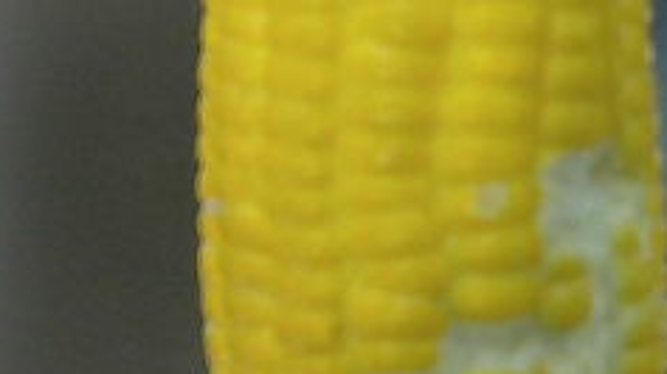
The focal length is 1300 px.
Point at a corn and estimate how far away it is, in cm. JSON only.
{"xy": [432, 240], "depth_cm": 10.9}
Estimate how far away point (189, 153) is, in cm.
35.0
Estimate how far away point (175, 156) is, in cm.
35.0
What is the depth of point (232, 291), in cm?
12.2
